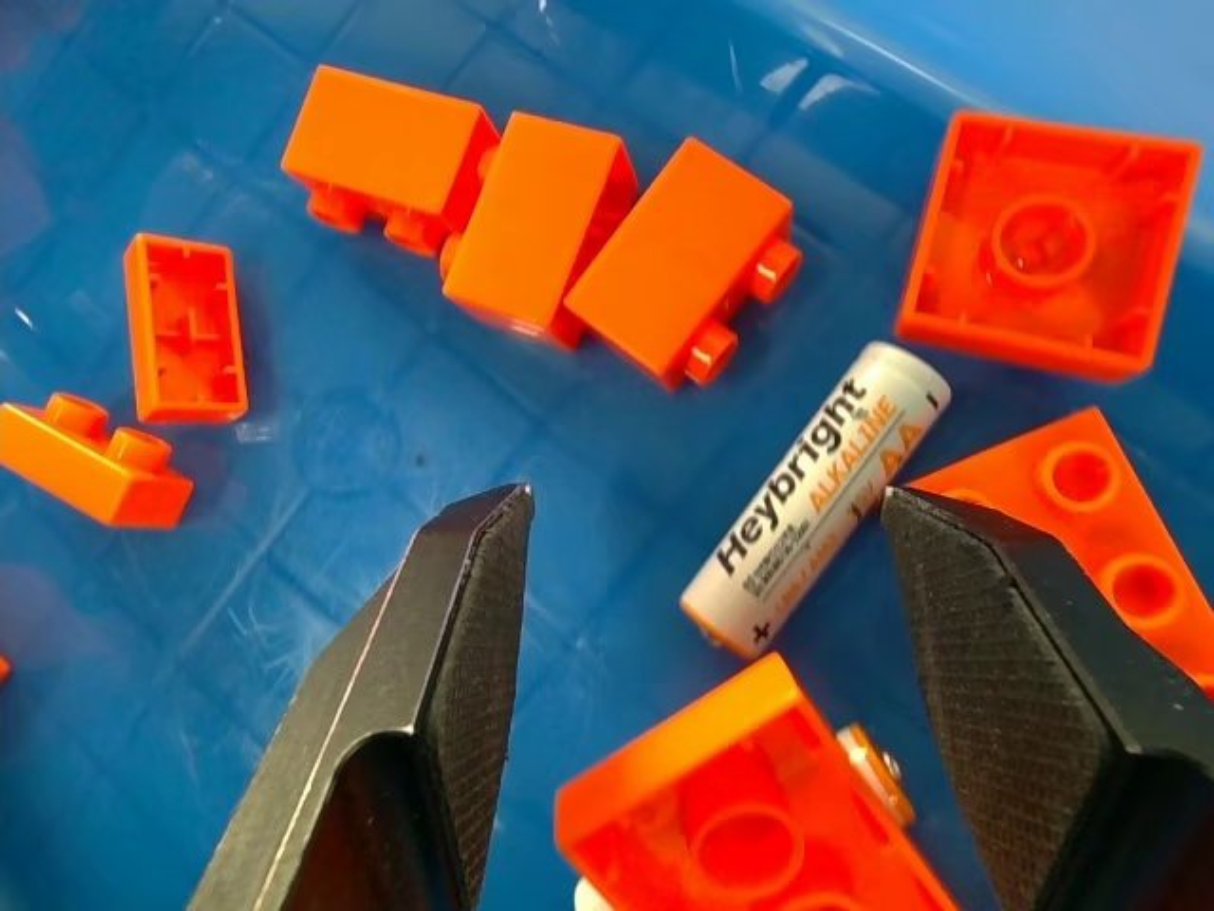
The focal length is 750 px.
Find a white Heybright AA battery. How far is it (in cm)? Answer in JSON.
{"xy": [816, 498], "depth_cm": 11.7}
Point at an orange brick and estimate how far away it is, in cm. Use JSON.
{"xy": [750, 807], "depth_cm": 9.4}
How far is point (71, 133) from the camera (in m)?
0.182
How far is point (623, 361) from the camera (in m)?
0.139
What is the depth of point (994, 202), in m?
0.113
